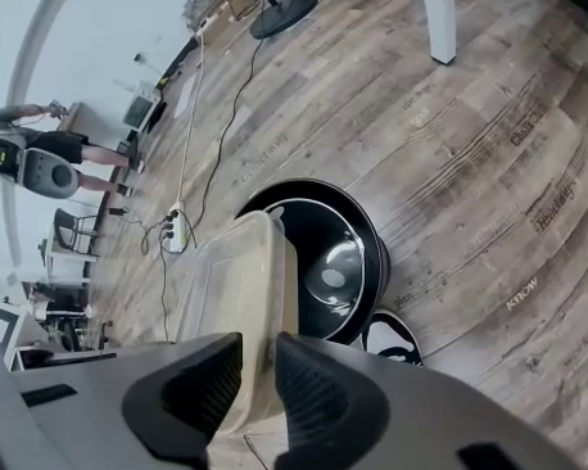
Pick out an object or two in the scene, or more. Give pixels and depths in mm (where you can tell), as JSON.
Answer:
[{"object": "black-and-white shoe", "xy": [398, 340], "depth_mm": 348}, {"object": "container", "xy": [236, 290]}, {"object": "trash bin", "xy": [345, 230]}]

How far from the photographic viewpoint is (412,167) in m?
0.424

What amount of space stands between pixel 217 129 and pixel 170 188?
448 mm

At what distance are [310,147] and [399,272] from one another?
0.411m

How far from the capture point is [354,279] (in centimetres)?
42.9

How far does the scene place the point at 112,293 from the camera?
141.0 cm

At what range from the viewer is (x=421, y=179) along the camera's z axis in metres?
0.413

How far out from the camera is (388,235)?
433 millimetres

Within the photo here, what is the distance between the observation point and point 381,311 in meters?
0.401

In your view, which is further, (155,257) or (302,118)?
(155,257)

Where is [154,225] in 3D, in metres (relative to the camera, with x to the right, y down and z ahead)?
(-0.835, -0.063, 1.006)

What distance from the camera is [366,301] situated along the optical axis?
0.678 ft

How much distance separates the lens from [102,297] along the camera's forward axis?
1.689 m

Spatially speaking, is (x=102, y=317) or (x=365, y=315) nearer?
(x=365, y=315)

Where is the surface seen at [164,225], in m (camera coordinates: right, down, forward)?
(-0.624, -0.050, 0.830)

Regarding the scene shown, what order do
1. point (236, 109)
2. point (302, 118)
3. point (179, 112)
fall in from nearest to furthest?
point (302, 118) → point (236, 109) → point (179, 112)

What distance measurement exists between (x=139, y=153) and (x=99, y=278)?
1842 millimetres

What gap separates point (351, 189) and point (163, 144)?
1361 millimetres
